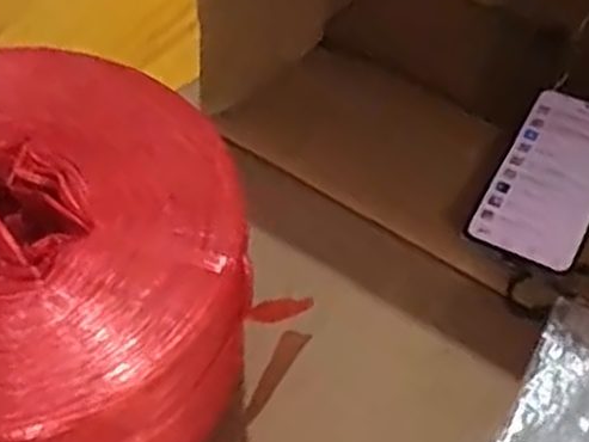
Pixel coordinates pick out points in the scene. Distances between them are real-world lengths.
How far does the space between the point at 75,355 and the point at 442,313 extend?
271 mm

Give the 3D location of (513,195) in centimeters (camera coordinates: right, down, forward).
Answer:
(15.4, -1.8, 63.7)

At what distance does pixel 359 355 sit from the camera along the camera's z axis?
22.28 inches

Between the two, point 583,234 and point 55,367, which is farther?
point 583,234

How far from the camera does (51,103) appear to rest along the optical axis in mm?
533

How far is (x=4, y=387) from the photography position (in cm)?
39.5

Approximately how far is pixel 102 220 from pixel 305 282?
15.9cm

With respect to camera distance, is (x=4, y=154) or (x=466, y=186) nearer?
(x=4, y=154)

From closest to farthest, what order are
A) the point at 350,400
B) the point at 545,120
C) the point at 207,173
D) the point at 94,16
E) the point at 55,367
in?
1. the point at 55,367
2. the point at 207,173
3. the point at 350,400
4. the point at 545,120
5. the point at 94,16

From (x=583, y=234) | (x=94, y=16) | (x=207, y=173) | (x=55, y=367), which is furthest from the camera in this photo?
(x=94, y=16)

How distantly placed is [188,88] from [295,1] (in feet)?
0.442

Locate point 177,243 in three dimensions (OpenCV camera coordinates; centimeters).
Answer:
(-6.2, 1.2, 46.3)

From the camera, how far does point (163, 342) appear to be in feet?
1.389

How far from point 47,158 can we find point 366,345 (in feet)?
0.761

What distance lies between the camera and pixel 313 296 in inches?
22.75

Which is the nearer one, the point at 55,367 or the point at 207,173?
the point at 55,367

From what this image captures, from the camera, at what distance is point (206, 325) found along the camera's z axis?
17.33 inches

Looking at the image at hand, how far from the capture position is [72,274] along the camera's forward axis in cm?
44.8

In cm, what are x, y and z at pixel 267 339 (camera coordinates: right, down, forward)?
(-1.8, 7.8, 57.3)

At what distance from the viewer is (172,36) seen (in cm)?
80.9

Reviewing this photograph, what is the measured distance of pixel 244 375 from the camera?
55.6cm

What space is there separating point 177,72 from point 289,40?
0.137m

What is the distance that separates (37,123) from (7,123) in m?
0.018
